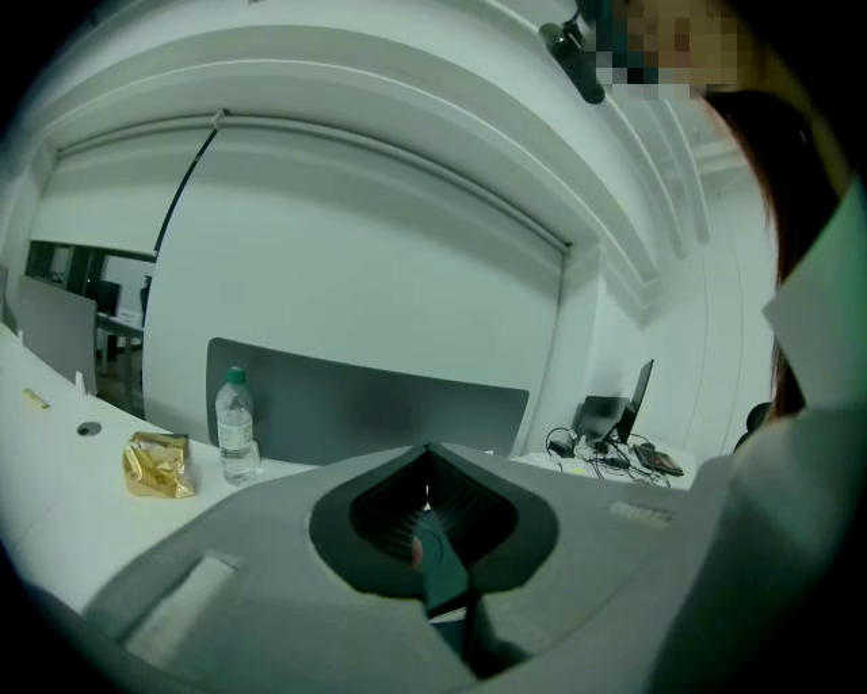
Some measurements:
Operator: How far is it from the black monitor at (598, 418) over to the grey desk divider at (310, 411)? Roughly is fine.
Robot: About 49in
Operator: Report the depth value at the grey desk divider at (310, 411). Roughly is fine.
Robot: About 15in
